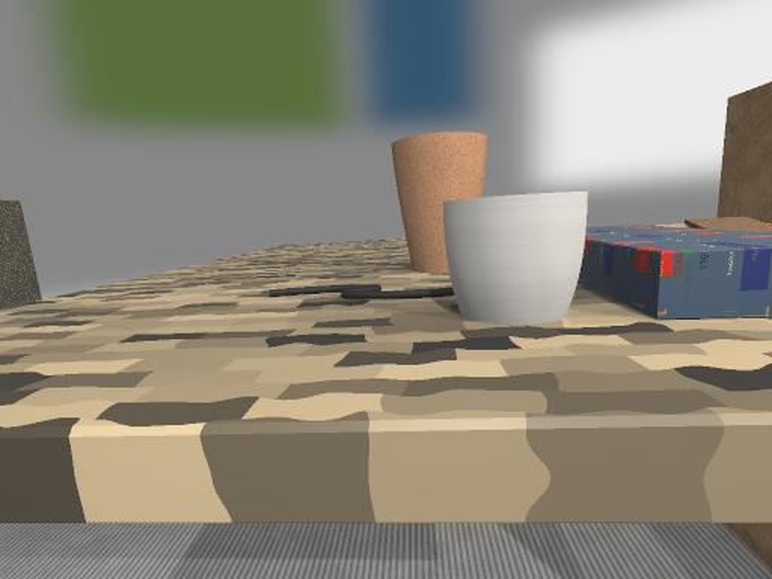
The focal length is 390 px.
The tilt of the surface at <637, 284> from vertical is 0°.
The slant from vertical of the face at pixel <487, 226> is 1°.
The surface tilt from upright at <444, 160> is 6°.
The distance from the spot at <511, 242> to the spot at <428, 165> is 17.3 cm.
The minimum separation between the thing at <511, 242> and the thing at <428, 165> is 10.2 cm.
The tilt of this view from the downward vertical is 80°.
